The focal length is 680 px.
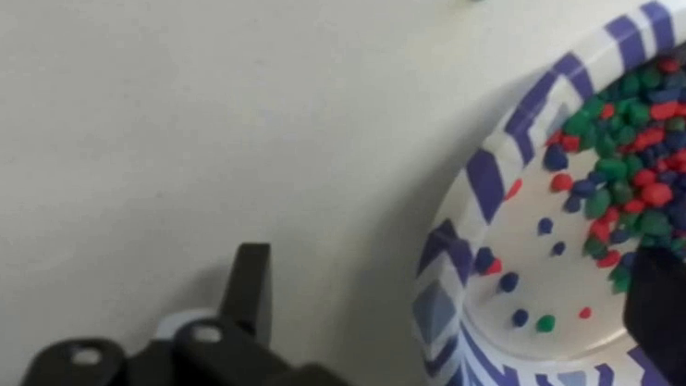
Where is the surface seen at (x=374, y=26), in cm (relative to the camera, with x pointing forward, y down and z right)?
(16.4, -4.0, 0.8)

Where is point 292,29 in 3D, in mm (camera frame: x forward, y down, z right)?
(157, -38, -12)

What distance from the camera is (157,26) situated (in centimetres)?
14.6

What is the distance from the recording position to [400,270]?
0.651 ft

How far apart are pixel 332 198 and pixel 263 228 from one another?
0.065 ft

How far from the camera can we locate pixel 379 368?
0.212 m

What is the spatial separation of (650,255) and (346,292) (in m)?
0.080

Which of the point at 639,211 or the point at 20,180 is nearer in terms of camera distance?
the point at 20,180

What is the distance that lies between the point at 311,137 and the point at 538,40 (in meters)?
0.067

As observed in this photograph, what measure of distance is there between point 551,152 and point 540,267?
0.040 m

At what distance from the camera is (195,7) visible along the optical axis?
0.147 m

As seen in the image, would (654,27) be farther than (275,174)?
No

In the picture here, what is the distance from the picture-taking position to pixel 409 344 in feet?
0.696

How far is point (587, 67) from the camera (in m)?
0.149

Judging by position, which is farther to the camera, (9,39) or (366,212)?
(366,212)

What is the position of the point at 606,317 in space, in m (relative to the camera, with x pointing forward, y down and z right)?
(0.235, 0.043, 0.090)

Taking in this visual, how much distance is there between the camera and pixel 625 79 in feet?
0.622

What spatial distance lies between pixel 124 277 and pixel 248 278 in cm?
4.7

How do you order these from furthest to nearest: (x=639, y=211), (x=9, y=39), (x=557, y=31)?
(x=639, y=211)
(x=557, y=31)
(x=9, y=39)

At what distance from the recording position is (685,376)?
5.46 inches

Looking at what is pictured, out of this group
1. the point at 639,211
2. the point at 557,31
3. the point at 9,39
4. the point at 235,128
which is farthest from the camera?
the point at 639,211

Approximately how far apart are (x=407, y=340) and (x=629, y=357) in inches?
3.19

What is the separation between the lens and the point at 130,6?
142 mm
